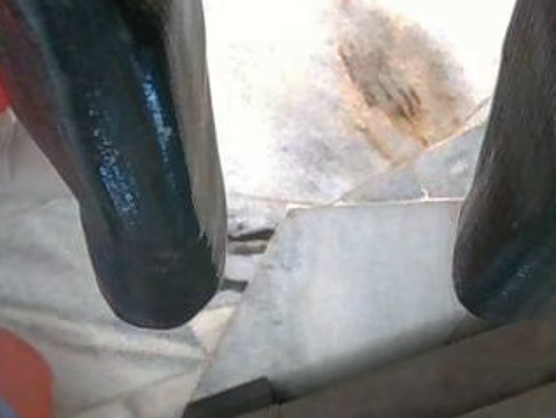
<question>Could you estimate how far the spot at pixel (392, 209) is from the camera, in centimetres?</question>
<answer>About 84.4 centimetres.</answer>
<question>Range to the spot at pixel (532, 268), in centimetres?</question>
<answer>About 8.3 centimetres.</answer>
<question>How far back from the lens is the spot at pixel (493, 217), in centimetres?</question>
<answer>About 8.8 centimetres.</answer>
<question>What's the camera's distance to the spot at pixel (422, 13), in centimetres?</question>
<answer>About 74.7 centimetres.</answer>
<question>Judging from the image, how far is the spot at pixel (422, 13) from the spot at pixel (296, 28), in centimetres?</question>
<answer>About 13.2 centimetres.</answer>
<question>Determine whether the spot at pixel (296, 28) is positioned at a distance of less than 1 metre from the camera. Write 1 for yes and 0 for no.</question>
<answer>1</answer>
